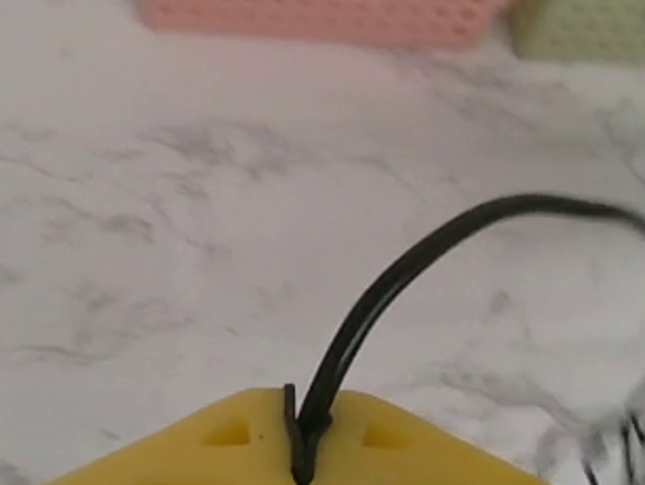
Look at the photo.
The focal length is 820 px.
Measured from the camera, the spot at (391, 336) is 16 in away.
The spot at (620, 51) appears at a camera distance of 19 in.
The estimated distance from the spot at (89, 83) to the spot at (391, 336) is 8 in.
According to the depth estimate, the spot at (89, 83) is 17 in from the camera.
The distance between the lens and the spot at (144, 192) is 16 in.
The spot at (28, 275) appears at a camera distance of 15 in.
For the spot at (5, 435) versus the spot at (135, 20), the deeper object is the spot at (135, 20).
